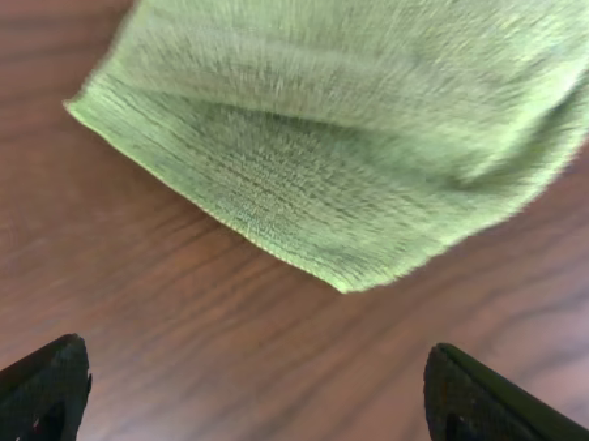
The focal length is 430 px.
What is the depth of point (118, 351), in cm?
17.0
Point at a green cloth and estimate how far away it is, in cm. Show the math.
Location: (361, 115)
Edge pixels: (106, 138), (585, 138)
Apparent size = 585 − 106 = 479 px
Real size ≈ 19.8 cm
Distance from the camera = focal length × real size / apparent size = 430 × 19.8 / 479 = 17.8 cm
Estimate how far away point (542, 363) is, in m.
0.184
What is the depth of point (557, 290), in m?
0.188
